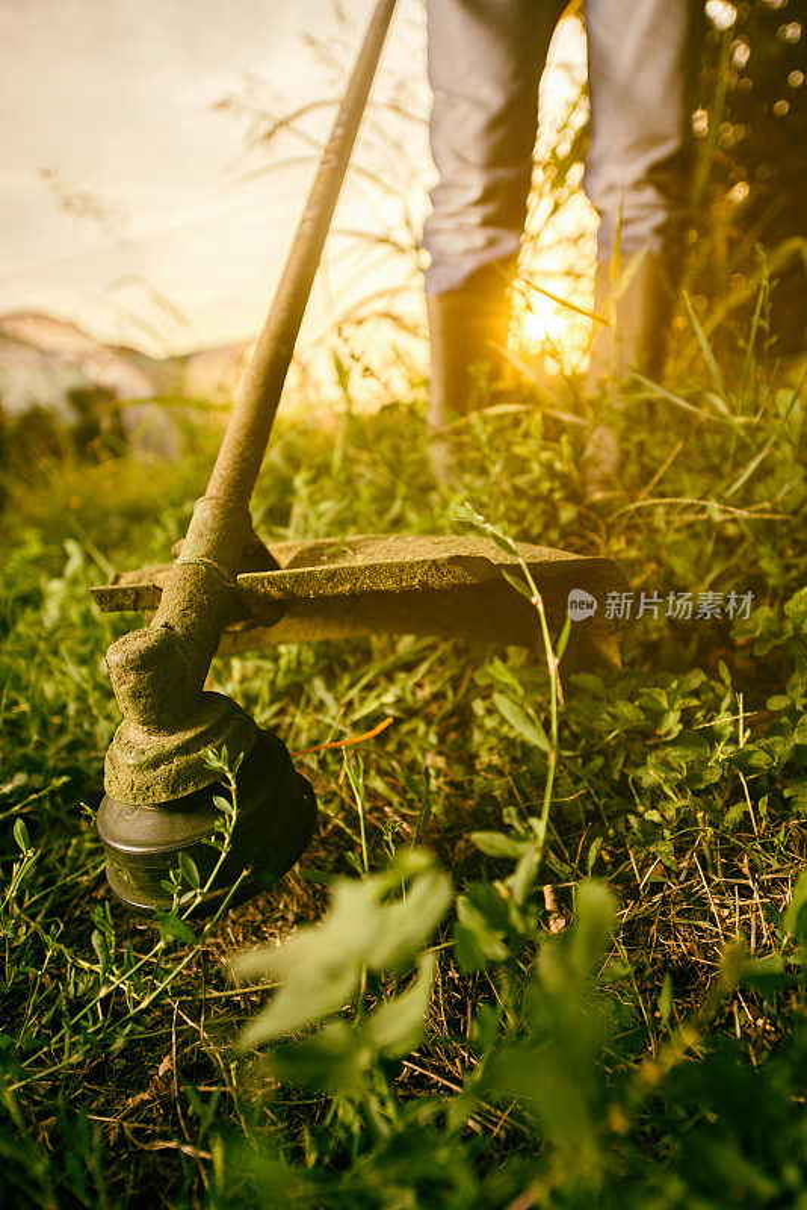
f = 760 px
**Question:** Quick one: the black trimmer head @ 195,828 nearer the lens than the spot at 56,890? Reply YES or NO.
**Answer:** YES

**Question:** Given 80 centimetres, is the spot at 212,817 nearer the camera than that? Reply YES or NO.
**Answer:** YES

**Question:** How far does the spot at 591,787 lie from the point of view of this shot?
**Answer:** The spot at 591,787 sits about 48.3 centimetres away.

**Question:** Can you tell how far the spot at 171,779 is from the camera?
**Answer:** It's about 39.2 centimetres away.

